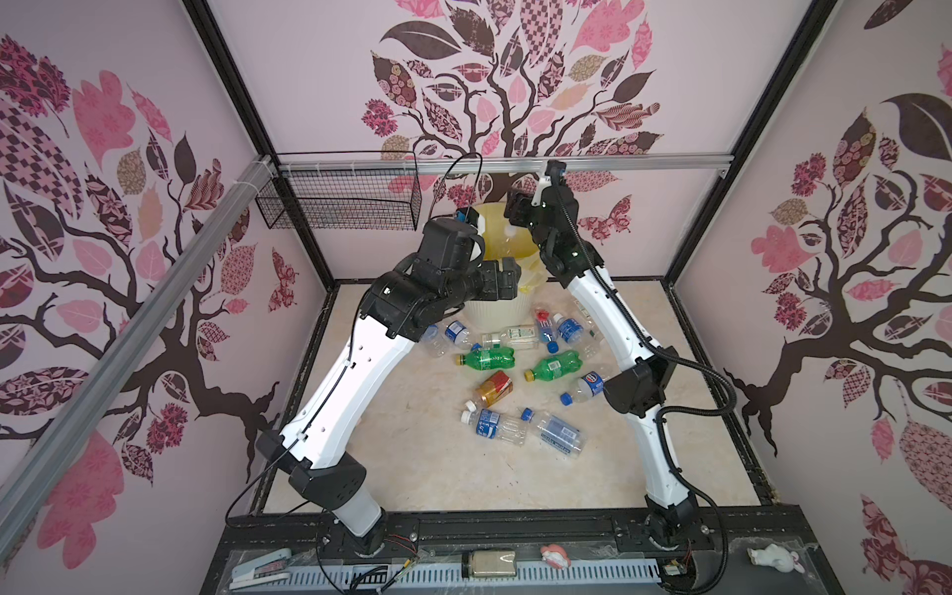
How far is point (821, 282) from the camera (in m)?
0.73
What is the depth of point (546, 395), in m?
0.96
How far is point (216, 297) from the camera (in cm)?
75.2
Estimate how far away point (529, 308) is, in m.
1.11
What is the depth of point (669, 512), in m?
0.65
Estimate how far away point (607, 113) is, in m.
0.87
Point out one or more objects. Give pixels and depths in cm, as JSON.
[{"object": "pink white small toy", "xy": [555, 555], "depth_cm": 68.4}, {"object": "white plush toy", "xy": [776, 557], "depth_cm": 70.5}, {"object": "black wire basket", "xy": [342, 192], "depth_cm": 96.2}, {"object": "beige rectangular box", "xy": [484, 564], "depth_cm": 69.0}]
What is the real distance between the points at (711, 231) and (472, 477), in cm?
98.1
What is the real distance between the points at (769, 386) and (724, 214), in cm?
49.0
